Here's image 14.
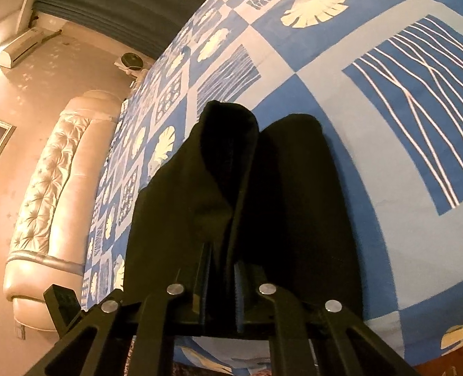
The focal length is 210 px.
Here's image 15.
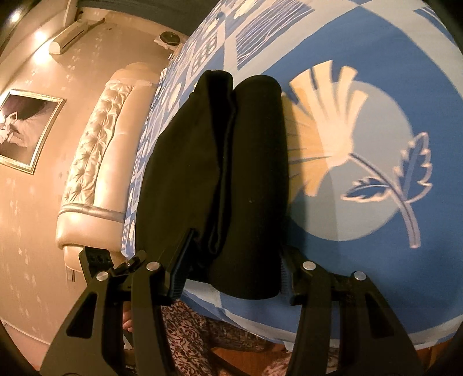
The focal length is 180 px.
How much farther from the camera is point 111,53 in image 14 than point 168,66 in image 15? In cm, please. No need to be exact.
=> 90
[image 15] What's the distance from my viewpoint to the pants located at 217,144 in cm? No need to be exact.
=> 12
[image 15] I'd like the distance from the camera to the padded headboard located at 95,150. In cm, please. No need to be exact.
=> 109
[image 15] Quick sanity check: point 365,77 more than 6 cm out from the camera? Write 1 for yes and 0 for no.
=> 1
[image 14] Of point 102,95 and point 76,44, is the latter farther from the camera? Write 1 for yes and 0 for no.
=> 1
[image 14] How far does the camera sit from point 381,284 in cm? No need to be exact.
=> 10
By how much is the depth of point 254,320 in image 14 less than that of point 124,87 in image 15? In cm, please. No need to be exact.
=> 125
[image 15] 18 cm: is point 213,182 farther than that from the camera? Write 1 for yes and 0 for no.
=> 0
